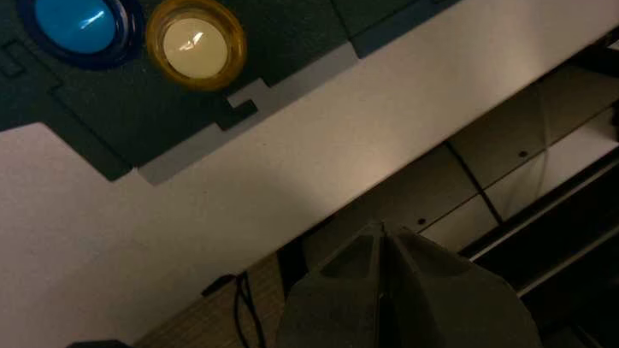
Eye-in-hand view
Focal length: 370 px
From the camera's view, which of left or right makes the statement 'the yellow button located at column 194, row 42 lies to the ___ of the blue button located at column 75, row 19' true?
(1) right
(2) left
1
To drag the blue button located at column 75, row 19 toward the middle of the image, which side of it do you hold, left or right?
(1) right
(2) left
1
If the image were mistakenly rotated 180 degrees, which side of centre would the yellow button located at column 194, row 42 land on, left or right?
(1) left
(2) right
2
